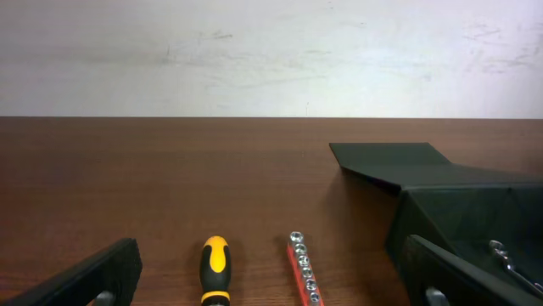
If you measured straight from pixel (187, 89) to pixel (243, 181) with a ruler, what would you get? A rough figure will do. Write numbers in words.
Twenty-seven centimetres
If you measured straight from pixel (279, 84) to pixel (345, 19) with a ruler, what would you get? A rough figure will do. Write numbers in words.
Eighteen centimetres
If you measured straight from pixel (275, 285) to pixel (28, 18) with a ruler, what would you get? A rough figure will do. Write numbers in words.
Sixty-one centimetres
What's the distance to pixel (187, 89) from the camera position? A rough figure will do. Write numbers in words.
Fifty-seven centimetres
